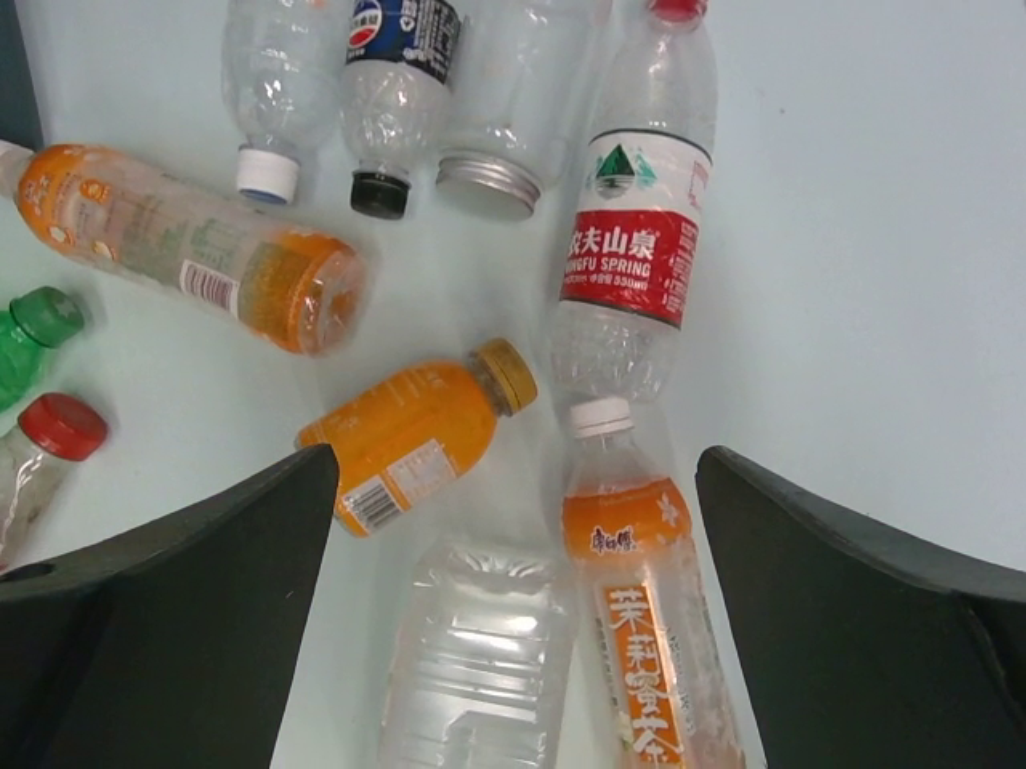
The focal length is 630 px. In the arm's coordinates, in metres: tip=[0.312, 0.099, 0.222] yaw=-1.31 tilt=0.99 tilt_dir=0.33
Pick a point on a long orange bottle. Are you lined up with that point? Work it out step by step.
Long orange bottle: pixel (626, 511)
Where the gripper would land if it went straight down: (557, 453)
Gap right in the image ~ 0.034 m
Gap up in the image ~ -0.027 m
Image right, in the arm's axes = (cos(yaw), sin(yaw)) = (cos(-1.31), sin(-1.31)) = (0.258, -0.966)
Image up, in the arm's axes = (-sin(yaw), cos(yaw)) = (0.966, 0.258)
Move = gap right * image right + gap up * image up = 0.034 * (0.258, -0.966) + (-0.027) * (0.966, 0.258) = (-0.017, -0.040) m
Target = tip + move = (0.312, 0.099) + (-0.017, -0.040) = (0.295, 0.059) m
Distance to move = sqrt((-0.017)**2 + (-0.040)**2) = 0.043 m
Lined up (within 0.02 m)? 0.043 >= 0.02, so no
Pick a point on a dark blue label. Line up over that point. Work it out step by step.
Dark blue label: pixel (414, 32)
Where the gripper would land if it went straight down: (557, 453)
Gap right in the image ~ -0.067 m
Gap up in the image ~ 0.213 m
Image right, in the arm's axes = (cos(yaw), sin(yaw)) = (cos(-1.31), sin(-1.31)) = (0.258, -0.966)
Image up, in the arm's axes = (-sin(yaw), cos(yaw)) = (0.966, 0.258)
Move = gap right * image right + gap up * image up = -0.067 * (0.258, -0.966) + 0.213 * (0.966, 0.258) = (0.188, 0.120) m
Target = tip + move = (0.312, 0.099) + (0.188, 0.120) = (0.500, 0.219) m
Distance to move = sqrt(0.188**2 + 0.120**2) = 0.223 m
Lined up before moving (within 0.02 m)? 0.223 >= 0.02, so no
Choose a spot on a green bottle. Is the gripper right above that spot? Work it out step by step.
Green bottle: pixel (44, 319)
Where the gripper would land if it went straight down: (557, 453)
Gap right in the image ~ -0.274 m
Gap up in the image ~ 0.073 m
Image right, in the arm's axes = (cos(yaw), sin(yaw)) = (cos(-1.31), sin(-1.31)) = (0.258, -0.966)
Image up, in the arm's axes = (-sin(yaw), cos(yaw)) = (0.966, 0.258)
Move = gap right * image right + gap up * image up = -0.274 * (0.258, -0.966) + 0.073 * (0.966, 0.258) = (0.000, 0.284) m
Target = tip + move = (0.312, 0.099) + (0.000, 0.284) = (0.312, 0.383) m
Distance to move = sqrt(0.000**2 + 0.284**2) = 0.284 m
Lined up (within 0.02 m)? 0.284 >= 0.02, so no
